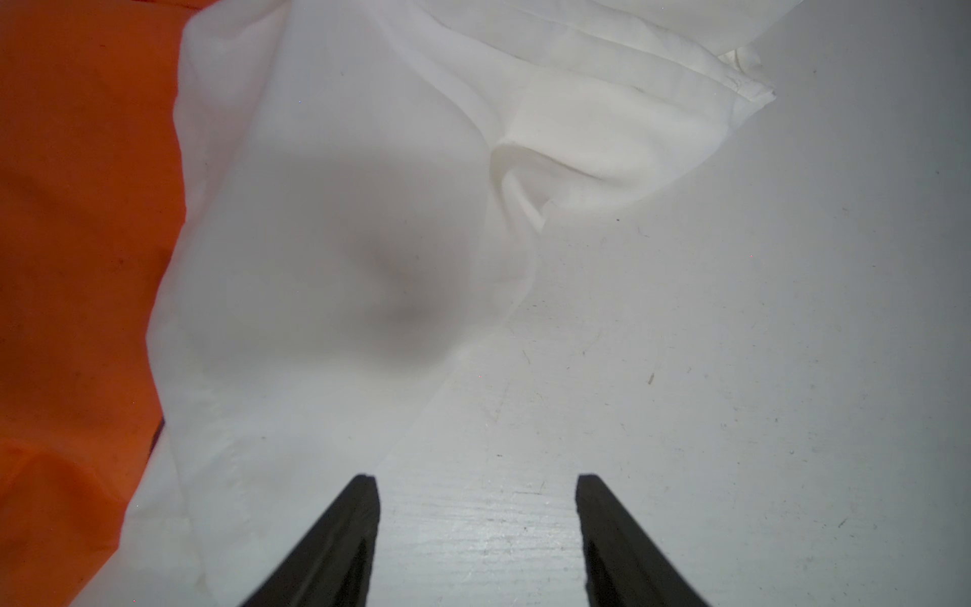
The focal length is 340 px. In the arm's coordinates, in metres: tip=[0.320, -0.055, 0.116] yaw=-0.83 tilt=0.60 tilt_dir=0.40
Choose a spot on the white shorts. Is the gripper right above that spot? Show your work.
White shorts: pixel (341, 211)
Spot straight below the gripper: (441, 409)
Offset right in the picture ≈ -0.047 m
Offset up in the picture ≈ 0.089 m
Picture right, in the arm's axes = (cos(yaw), sin(yaw)) = (cos(-0.83), sin(-0.83)) = (0.675, -0.738)
Picture up, in the arm's axes = (-sin(yaw), cos(yaw)) = (0.738, 0.675)
Move = offset right * picture right + offset up * picture up = -0.047 * (0.675, -0.738) + 0.089 * (0.738, 0.675) = (0.034, 0.095) m
Target = tip + move = (0.320, -0.055) + (0.034, 0.095) = (0.354, 0.040) m
Length of the move = sqrt(0.034^2 + 0.095^2) = 0.101 m
Lined up (within 0.02 m)? 0.101 >= 0.02, so no
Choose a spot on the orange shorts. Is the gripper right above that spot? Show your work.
Orange shorts: pixel (79, 211)
Spot straight below the gripper: (441, 409)
Offset right in the picture ≈ -0.161 m
Offset up in the picture ≈ 0.093 m
Picture right, in the arm's axes = (cos(yaw), sin(yaw)) = (cos(-0.83), sin(-0.83)) = (0.675, -0.738)
Picture up, in the arm's axes = (-sin(yaw), cos(yaw)) = (0.738, 0.675)
Move = offset right * picture right + offset up * picture up = -0.161 * (0.675, -0.738) + 0.093 * (0.738, 0.675) = (-0.040, 0.182) m
Target = tip + move = (0.320, -0.055) + (-0.040, 0.182) = (0.280, 0.127) m
Length of the move = sqrt((-0.040)^2 + 0.182^2) = 0.186 m
Lined up (within 0.02 m)? 0.186 >= 0.02, so no
